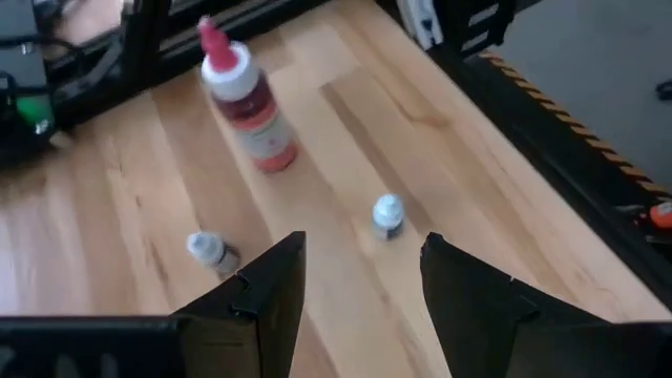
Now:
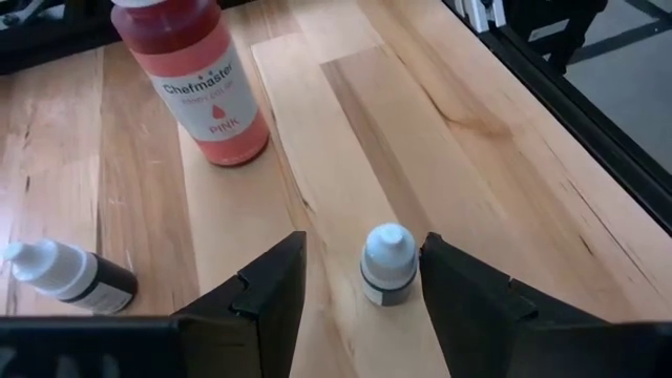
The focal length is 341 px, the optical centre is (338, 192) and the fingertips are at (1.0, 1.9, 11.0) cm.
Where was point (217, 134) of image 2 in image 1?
[270, 154]
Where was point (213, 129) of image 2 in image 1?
[268, 152]
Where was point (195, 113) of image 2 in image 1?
[260, 145]
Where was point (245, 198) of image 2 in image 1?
[290, 190]
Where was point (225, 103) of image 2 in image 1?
[275, 136]
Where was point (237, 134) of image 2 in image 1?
[281, 151]
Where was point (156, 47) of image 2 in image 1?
[242, 115]
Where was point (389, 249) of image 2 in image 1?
[388, 207]
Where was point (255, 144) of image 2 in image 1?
[291, 154]
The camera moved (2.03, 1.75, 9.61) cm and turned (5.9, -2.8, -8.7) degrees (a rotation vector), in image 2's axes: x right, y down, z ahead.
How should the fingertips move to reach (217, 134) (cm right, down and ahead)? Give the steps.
Match in image 1: (270, 154)
Lens distortion: small
With the camera's turn undone = (270, 154) rotated by (-5.9, 2.8, 8.7) degrees = (291, 181)
Shift in x = 291 - 217 = 74 px
Pixels from centre = 291 - 338 = -47 px
Depth = (focal length * move right - pixels from centre * move ahead) / shift = (341 * 2.03 - (-47) * 9.61) / 74 = (692.23 - (-451.67)) / 74 = 1143.9 / 74 = 15.5 cm
Right of the camera = (x - centre x) * depth / focal length = (217 - 338) * 15.5 / 341 = -5.5 cm
Down from the camera = (y - centre y) * depth / focal length = (134 - 192) * 15.5 / 341 = -2.6 cm
Offset = (right, down, depth) - fingertips = (-5.5, -2.6, 15.5) - (1.0, 1.9, 11.0) = (-6.5, -4.5, 4.5) cm
Between the fingers? no
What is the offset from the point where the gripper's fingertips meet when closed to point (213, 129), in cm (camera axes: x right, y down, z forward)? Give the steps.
Match in image 1: (268, 152)
Lens distortion: small
With the camera's turn undone = (268, 152) rotated by (-5.9, 2.8, 8.7) degrees = (290, 179)
Shift in x = 290 - 213 = 77 px
Pixels from centre = 290 - 338 = -48 px
Depth = (focal length * move right - pixels from centre * move ahead) / shift = (341 * 2.03 - (-48) * 9.61) / 77 = (692.23 - (-461.28)) / 77 = 1153.51 / 77 = 15.0 cm
Right of the camera = (x - centre x) * depth / focal length = (213 - 338) * 15.0 / 341 = -5.5 cm
Down from the camera = (y - centre y) * depth / focal length = (129 - 192) * 15.0 / 341 = -2.8 cm
Offset = (right, down, depth) - fingertips = (-5.5, -2.8, 15.0) - (1.0, 1.9, 11.0) = (-6.5, -4.7, 4.0) cm
Between the fingers? no
